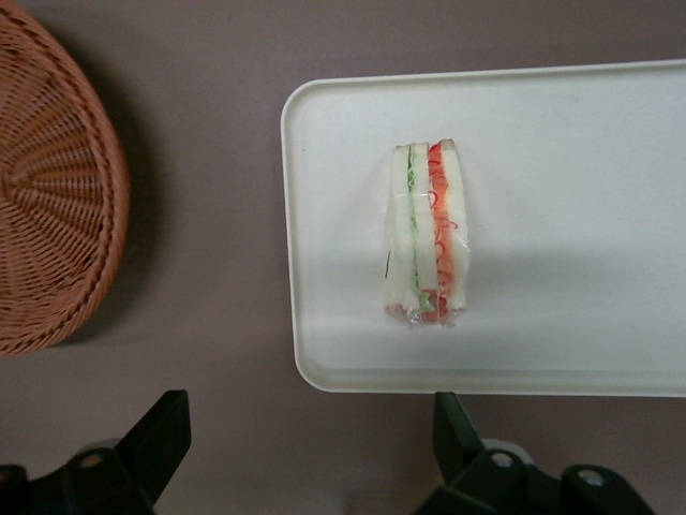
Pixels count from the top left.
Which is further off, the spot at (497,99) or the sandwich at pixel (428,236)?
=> The spot at (497,99).
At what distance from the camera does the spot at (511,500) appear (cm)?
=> 9.1 cm.
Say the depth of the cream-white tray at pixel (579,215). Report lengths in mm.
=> 333 mm.
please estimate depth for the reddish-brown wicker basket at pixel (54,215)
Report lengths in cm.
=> 36.2 cm.
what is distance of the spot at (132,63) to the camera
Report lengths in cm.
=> 34.3 cm.
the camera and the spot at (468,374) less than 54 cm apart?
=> Yes.
